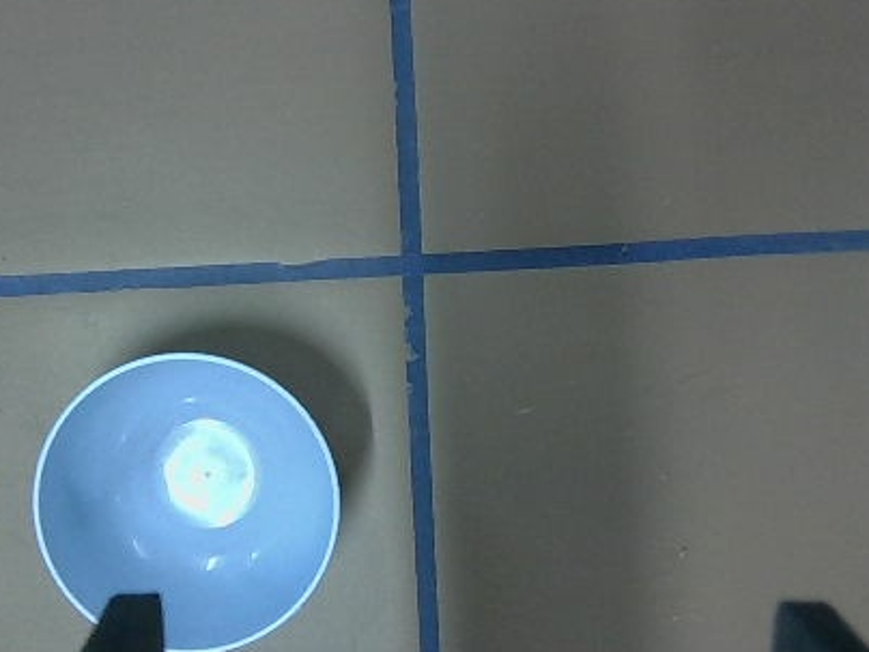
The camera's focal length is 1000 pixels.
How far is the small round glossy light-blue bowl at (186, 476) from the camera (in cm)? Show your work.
Physical size ≈ 13.6 cm
Opposite edges: (48, 441), (327, 559)
Size in the image = sqrt((327 - 48)^2 + (559 - 441)^2) = 303 px
Depth = focal length * physical size / size in the image = 1000 * 13.6 / 303 = 44.9 cm
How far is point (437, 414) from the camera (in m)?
0.49
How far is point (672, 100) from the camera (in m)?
0.47
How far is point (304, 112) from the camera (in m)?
0.47
